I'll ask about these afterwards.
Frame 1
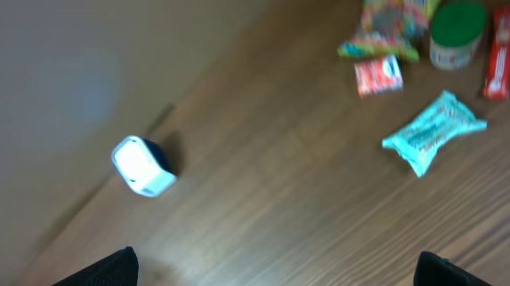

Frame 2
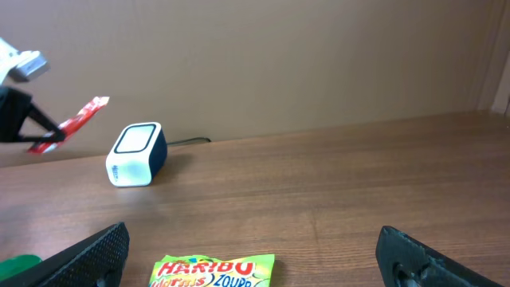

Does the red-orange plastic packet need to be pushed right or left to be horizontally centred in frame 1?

Left.

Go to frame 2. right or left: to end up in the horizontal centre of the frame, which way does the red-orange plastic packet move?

Right.

